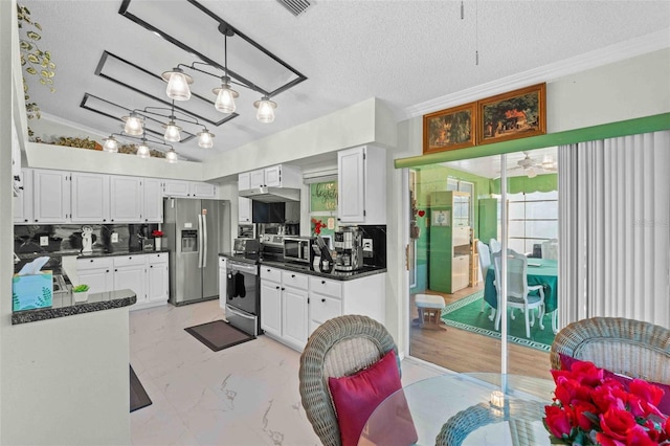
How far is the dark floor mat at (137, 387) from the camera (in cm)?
263.3
